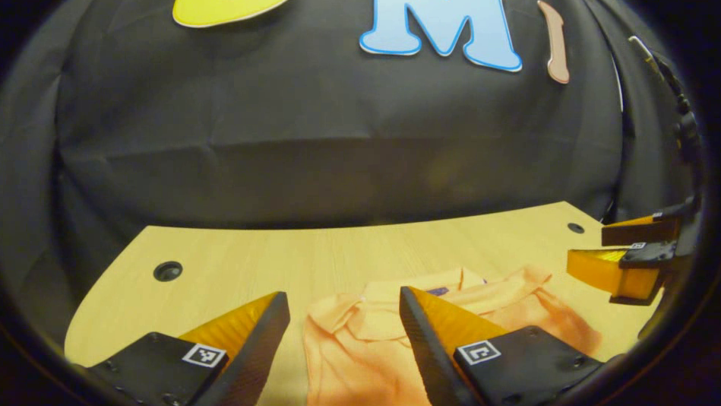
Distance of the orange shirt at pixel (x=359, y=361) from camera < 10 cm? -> No.
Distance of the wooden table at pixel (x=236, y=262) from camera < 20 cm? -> No.
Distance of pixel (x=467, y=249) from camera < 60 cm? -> Yes.
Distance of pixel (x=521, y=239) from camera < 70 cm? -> Yes.
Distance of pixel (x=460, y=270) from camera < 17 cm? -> No.
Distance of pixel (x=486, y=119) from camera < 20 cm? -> No.
